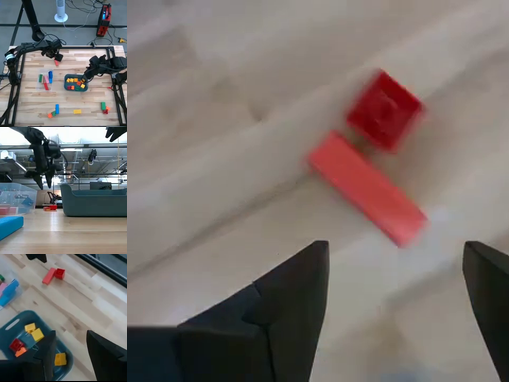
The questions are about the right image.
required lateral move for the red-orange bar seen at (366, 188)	left
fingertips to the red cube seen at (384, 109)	9.4 cm
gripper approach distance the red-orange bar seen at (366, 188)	8.4 cm
